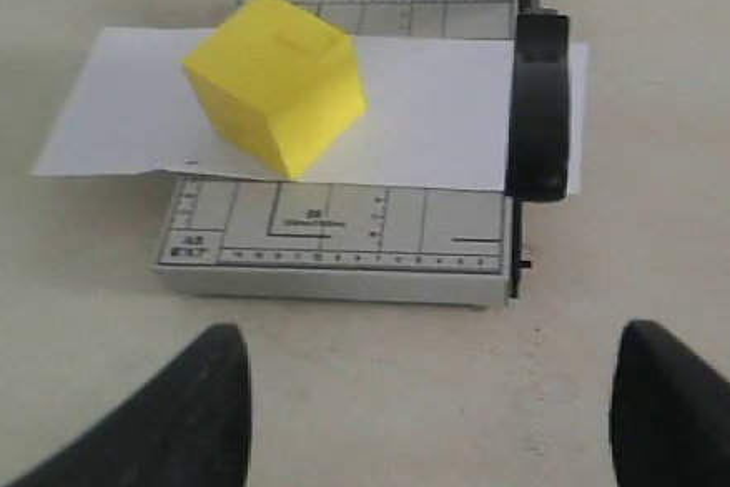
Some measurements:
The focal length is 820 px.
If the gripper were moved 50 cm forward, would its fingertips stop short of the cube at column 276, row 80? no
In the picture, is the paper at column 431, row 130 further left or further right than the cube at column 276, row 80? right
Would moving the gripper ahead by 19 cm leave its fingertips short of the paper at column 431, row 130? yes
